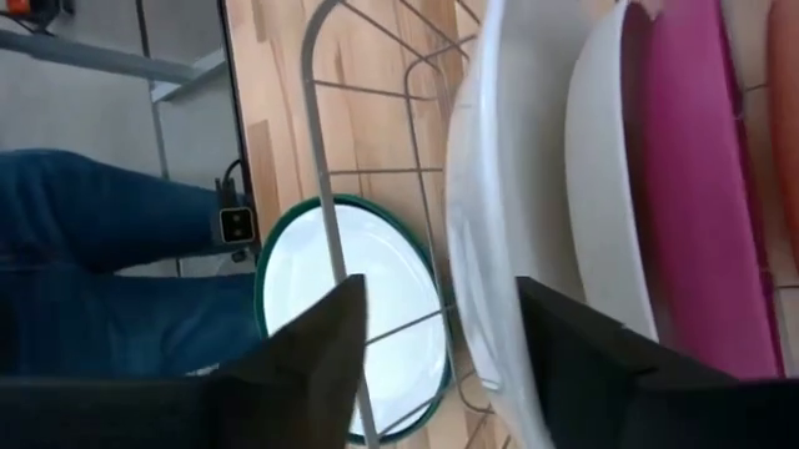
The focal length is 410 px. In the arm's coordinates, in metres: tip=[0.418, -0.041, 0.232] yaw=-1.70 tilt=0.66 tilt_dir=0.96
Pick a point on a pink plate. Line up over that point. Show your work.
Pink plate: pixel (703, 226)
Going straight down, the gripper lands at: (595, 233)
Offset right in the image ≈ 0.058 m
Offset up in the image ≈ 0.018 m
Image right, in the arm's axes = (cos(yaw), sin(yaw)) = (cos(-1.70), sin(-1.70)) = (-0.129, -0.992)
Image up, in the arm's axes = (-sin(yaw), cos(yaw)) = (0.992, -0.129)
Move = offset right × image right + offset up × image up = 0.058 × (-0.129, -0.992) + 0.018 × (0.992, -0.129) = (0.010, -0.060) m
New position = tip + move = (0.418, -0.041) + (0.010, -0.060) = (0.428, -0.101) m
Length of the move = √(0.010² + (-0.060)²) = 0.061 m
Lined up already (within 0.02 m)? 0.061 ≥ 0.02, so no
